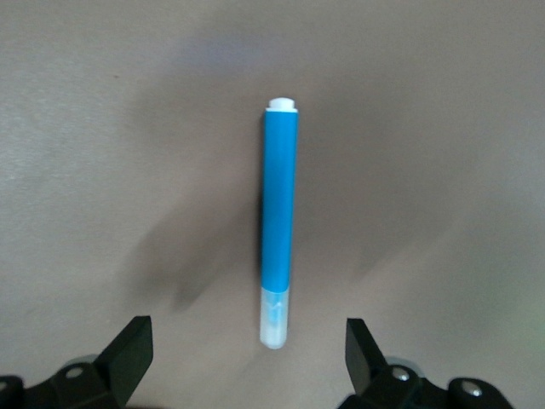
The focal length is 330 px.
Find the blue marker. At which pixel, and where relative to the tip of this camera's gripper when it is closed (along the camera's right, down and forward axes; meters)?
(279,229), offset (0.013, -0.048, 0.004)

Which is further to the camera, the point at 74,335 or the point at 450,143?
the point at 450,143

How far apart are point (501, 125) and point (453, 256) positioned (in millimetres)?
85

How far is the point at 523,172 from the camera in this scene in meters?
0.21

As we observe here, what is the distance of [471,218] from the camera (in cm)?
20.8

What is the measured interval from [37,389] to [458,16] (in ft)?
0.80

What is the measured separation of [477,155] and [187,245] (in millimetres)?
177

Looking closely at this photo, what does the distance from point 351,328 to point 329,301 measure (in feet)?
0.20

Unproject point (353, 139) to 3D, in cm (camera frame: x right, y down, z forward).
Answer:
(4.2, -3.5, 17.6)

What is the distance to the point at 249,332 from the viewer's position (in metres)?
0.19

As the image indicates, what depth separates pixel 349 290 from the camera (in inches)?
7.82

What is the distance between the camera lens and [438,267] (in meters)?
0.21

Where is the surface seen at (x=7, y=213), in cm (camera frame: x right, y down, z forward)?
(-11.8, 0.3, 14.4)

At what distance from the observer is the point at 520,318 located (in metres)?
0.24

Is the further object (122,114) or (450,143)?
(450,143)

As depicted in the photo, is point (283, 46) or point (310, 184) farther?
point (310, 184)

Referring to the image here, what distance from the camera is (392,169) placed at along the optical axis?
0.19 metres

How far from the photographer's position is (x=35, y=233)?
14.9 cm
